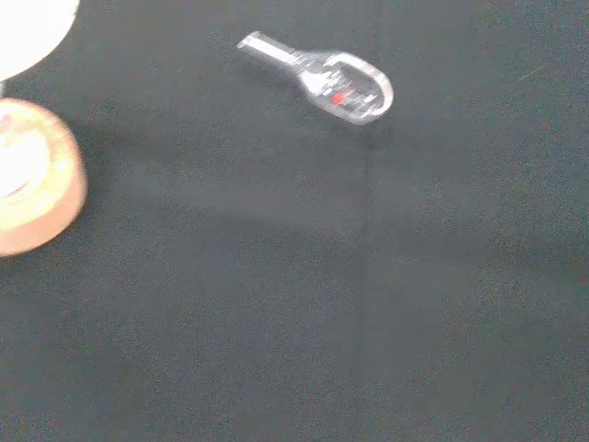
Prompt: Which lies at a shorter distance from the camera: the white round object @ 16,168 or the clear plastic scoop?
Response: the white round object

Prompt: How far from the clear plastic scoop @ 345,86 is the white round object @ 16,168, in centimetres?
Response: 21.4 cm

